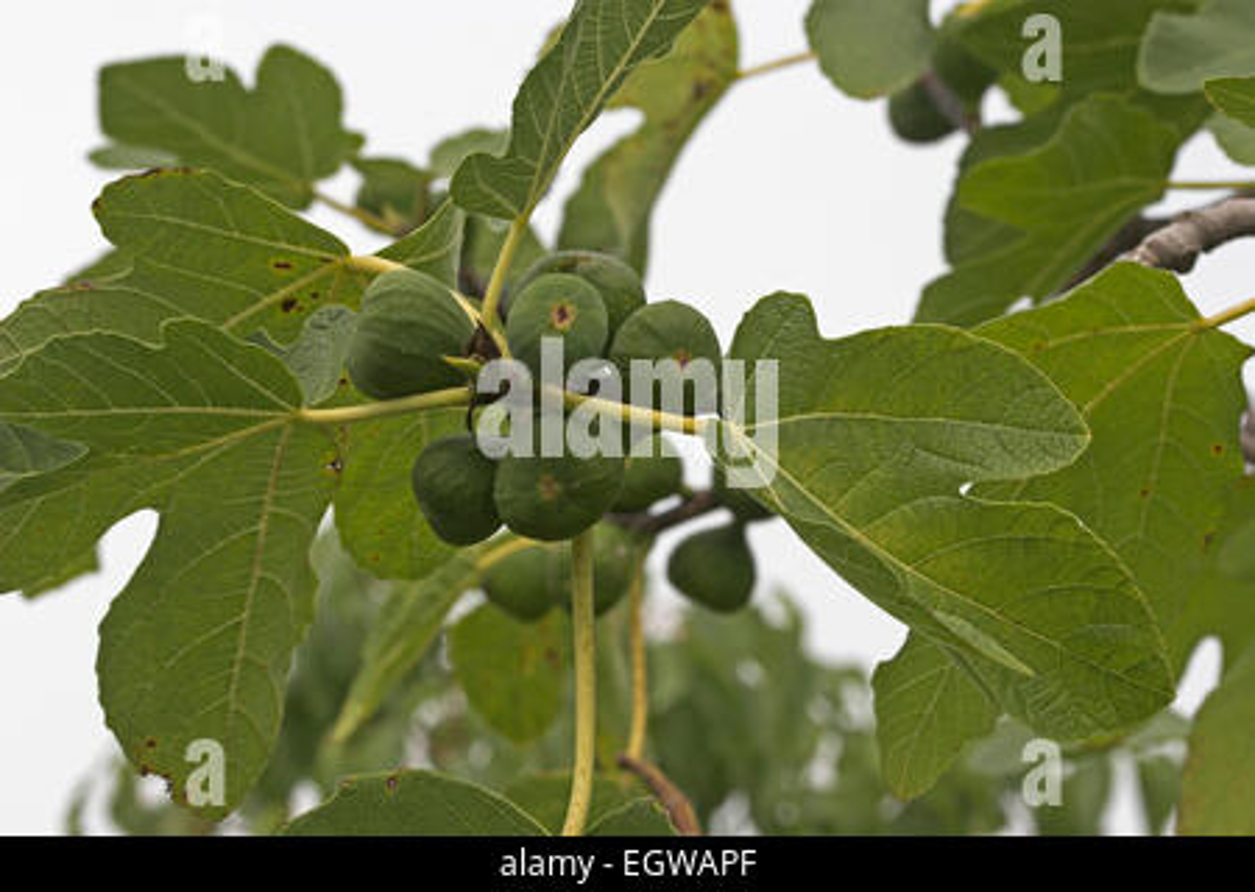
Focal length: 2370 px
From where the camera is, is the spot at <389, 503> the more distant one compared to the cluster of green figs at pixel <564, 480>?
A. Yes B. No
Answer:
A
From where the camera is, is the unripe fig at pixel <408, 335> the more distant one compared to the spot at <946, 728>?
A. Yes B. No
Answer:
B
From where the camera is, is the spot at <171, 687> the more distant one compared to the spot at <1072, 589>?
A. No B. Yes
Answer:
B
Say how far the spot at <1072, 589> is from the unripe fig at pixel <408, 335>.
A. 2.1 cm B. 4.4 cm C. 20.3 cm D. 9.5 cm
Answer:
C
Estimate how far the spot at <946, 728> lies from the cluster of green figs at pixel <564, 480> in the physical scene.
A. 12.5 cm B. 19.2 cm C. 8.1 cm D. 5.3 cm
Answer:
B
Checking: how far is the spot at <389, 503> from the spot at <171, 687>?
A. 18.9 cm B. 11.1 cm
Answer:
B
